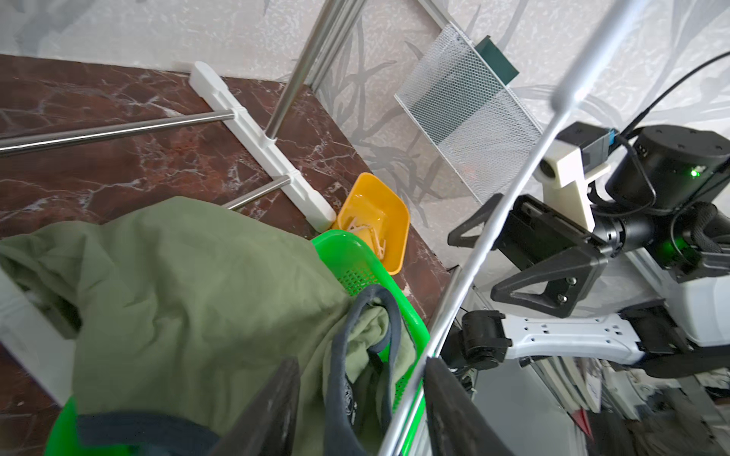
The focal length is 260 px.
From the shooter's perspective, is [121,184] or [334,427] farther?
[121,184]

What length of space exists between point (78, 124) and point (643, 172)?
2.167 ft

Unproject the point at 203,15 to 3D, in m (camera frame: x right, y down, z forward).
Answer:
(-0.308, -0.381, 0.491)

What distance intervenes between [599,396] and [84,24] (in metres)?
1.419

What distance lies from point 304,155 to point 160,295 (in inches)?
17.58

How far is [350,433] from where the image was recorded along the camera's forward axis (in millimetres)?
63

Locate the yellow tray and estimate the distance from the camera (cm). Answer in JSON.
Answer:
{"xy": [391, 220], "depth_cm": 66.6}

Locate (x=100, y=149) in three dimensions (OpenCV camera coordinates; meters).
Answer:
(-0.363, -0.100, 0.352)

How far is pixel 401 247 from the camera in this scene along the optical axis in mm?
564

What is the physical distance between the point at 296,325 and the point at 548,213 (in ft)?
0.907

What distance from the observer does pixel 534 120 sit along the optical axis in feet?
1.910

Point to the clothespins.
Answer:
[381, 248]

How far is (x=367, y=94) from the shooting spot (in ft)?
2.571

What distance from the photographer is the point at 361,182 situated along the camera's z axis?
61.6 centimetres

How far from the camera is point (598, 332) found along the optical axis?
1.398ft

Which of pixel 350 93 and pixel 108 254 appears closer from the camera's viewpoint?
pixel 108 254

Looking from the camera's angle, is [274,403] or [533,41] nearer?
[274,403]

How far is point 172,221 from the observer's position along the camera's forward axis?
29.1 cm

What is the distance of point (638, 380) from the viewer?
0.983m
